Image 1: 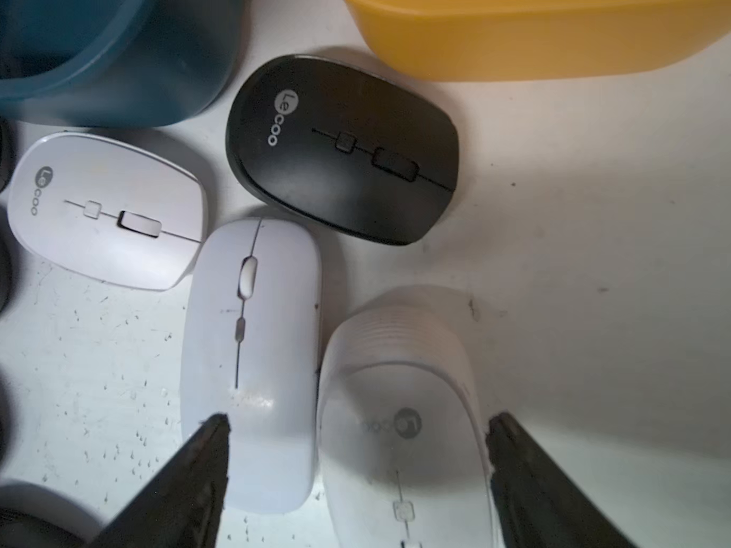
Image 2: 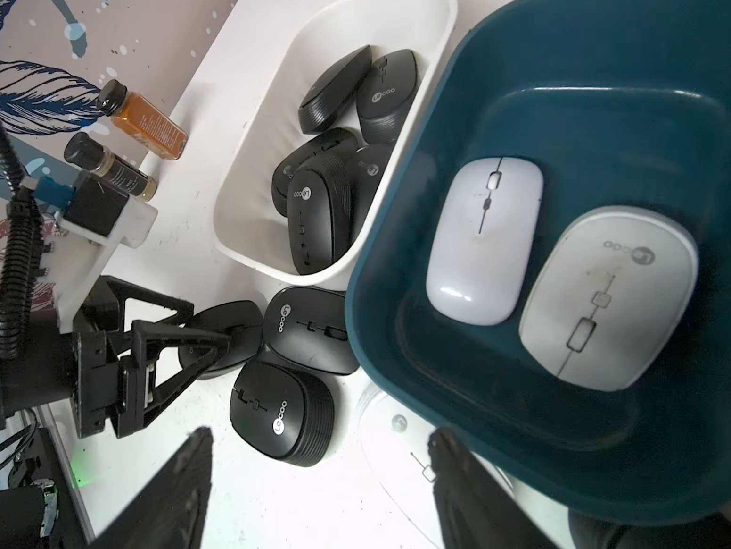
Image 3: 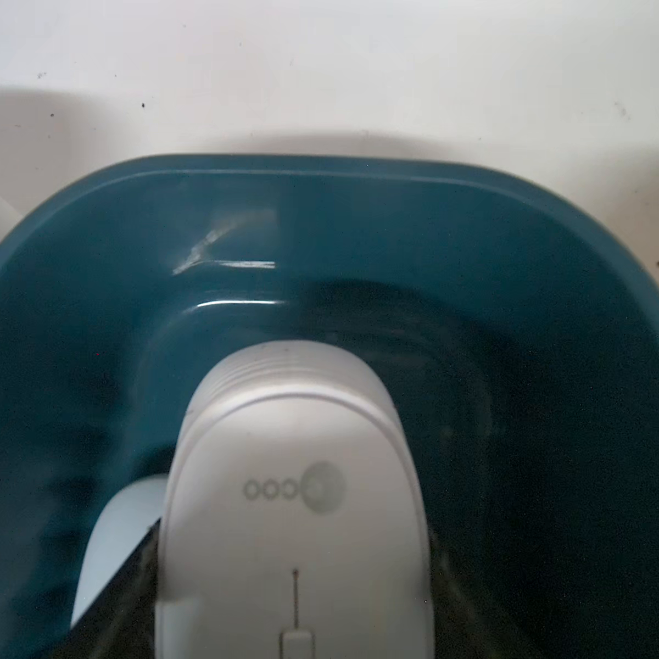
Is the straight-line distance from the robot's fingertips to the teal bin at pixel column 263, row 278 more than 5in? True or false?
False.
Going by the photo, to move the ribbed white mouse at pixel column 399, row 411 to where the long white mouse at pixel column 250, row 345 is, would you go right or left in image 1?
left
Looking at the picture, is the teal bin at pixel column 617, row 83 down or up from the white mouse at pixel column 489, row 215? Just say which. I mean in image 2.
up
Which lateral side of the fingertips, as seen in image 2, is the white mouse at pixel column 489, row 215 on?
right
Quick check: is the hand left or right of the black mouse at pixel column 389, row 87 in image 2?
left
